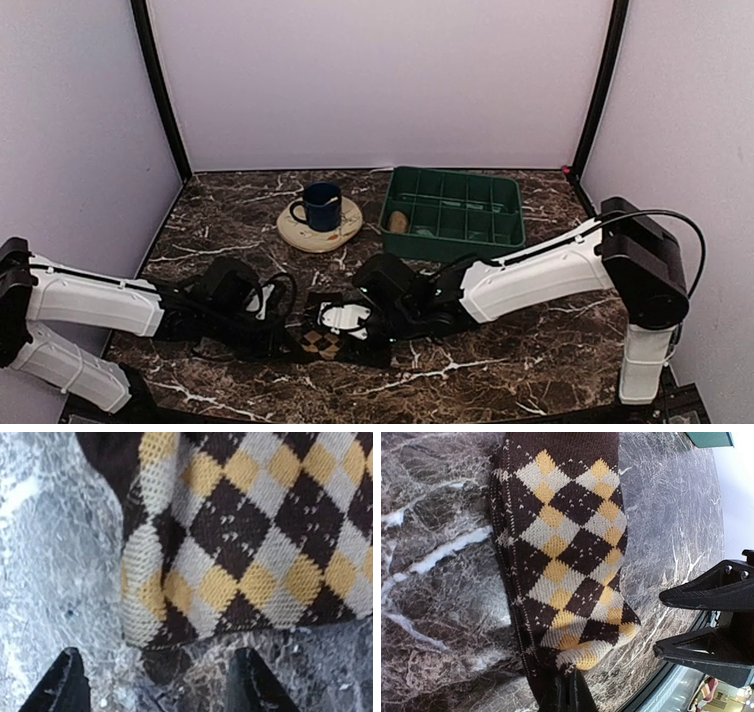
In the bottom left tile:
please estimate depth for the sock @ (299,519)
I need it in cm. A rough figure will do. 15 cm.
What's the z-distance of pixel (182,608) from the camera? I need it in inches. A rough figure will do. 5 in.
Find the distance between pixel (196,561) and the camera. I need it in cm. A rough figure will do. 14 cm.
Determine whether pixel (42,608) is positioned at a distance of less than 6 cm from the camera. No.
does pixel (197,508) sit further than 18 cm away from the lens No.
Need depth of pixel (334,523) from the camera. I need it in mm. 147 mm.
